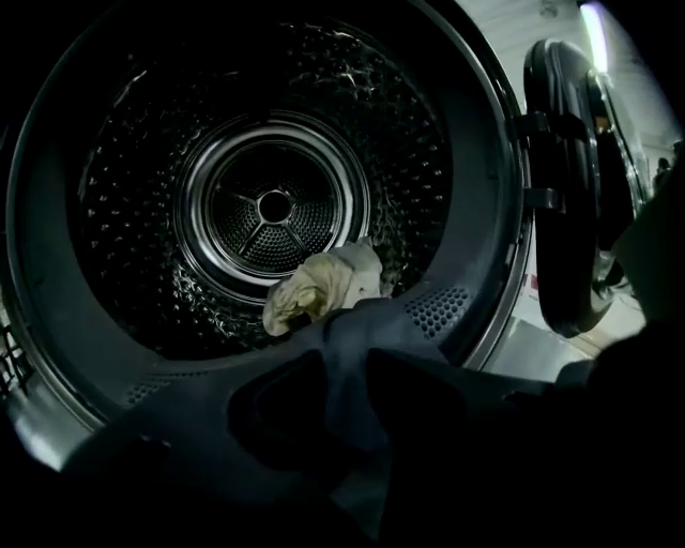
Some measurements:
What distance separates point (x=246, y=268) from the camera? 45.1 cm.
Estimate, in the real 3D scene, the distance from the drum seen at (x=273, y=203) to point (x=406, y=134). 39.0 cm.
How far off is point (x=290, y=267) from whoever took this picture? 50.3 cm.
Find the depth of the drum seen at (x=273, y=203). 43.7 cm.
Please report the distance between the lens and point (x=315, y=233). 50.4 cm.
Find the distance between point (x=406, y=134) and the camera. 26.2 cm.
